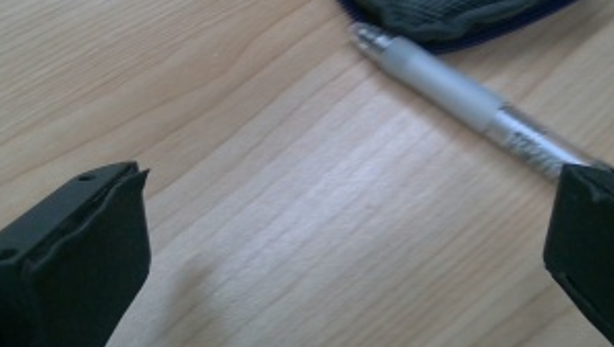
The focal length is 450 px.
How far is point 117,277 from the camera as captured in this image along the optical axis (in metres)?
0.085

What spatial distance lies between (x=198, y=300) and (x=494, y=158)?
0.312 feet

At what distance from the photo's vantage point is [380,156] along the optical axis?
5.32 inches

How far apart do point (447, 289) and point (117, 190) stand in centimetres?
8.5

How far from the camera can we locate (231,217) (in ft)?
0.416

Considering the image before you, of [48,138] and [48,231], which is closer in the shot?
[48,231]

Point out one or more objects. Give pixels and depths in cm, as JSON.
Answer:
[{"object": "pen", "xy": [459, 96], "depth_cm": 13.6}]

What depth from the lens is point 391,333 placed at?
0.114 meters

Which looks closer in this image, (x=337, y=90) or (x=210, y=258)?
(x=210, y=258)

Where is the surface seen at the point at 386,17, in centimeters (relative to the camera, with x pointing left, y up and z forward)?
(-2.6, 5.0, 14.5)

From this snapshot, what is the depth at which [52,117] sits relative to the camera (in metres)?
0.140

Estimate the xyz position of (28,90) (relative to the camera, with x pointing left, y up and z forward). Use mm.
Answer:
(88, 26, 144)

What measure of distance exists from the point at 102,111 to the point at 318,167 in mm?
69

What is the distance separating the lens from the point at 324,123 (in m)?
0.140

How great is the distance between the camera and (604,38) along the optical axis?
0.515ft

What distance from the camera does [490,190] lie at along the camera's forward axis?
131mm

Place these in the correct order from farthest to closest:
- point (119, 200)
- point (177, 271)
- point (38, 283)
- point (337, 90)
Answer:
point (337, 90) > point (177, 271) > point (119, 200) > point (38, 283)

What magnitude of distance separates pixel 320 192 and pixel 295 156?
13 millimetres
